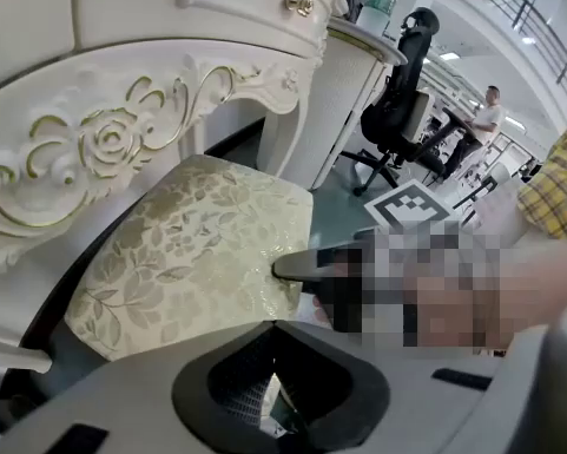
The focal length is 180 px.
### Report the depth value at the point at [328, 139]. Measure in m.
About 0.731 m

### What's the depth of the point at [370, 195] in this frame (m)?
About 1.213 m

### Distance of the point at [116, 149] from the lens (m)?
About 0.071 m

